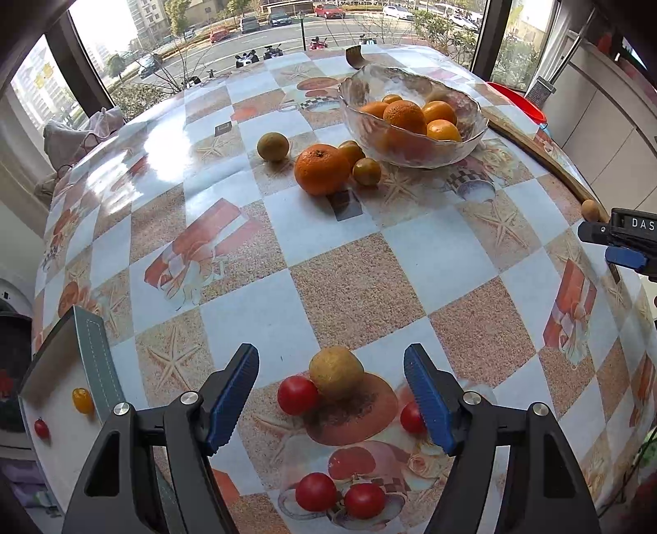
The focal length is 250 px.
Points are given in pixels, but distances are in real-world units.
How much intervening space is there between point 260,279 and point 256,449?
106 millimetres

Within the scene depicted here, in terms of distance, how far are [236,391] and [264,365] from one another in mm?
55

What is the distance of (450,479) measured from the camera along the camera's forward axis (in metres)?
0.044

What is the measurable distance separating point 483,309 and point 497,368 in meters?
0.040

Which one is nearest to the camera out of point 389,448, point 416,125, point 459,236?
point 389,448

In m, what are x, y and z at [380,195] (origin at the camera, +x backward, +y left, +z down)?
(-0.178, -0.036, -0.063)

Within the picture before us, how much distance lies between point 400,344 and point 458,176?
151 millimetres

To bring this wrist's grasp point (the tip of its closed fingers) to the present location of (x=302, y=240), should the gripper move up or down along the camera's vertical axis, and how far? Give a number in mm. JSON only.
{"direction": "up", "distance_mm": 62}

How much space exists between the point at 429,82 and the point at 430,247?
178 mm

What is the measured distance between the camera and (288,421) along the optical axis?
4.96 inches

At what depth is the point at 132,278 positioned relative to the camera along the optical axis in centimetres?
16.3

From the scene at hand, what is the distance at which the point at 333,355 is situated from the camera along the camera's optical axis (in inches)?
4.73

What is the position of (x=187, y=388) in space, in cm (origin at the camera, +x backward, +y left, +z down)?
(-13.3, 9.2, 6.9)

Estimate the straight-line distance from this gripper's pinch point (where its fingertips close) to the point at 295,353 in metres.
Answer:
0.023

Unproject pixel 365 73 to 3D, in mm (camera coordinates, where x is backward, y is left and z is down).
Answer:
(-177, -32, -195)

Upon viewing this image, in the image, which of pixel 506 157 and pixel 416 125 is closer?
pixel 416 125

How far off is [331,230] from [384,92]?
170 millimetres

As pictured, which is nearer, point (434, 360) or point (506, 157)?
point (434, 360)

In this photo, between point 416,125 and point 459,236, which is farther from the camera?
point 459,236

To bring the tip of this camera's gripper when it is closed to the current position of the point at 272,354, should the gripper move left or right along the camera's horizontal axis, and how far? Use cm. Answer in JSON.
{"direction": "left", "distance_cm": 3.4}

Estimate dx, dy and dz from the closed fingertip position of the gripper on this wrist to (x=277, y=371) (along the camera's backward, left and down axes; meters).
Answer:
(-0.006, 0.030, 0.017)

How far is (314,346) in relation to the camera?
141mm

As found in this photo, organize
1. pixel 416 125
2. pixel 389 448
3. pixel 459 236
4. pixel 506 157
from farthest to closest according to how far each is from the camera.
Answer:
pixel 506 157, pixel 459 236, pixel 416 125, pixel 389 448

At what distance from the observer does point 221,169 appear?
198 millimetres

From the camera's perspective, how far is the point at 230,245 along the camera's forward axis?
0.168m

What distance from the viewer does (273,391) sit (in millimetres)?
133

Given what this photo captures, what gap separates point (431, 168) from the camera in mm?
176
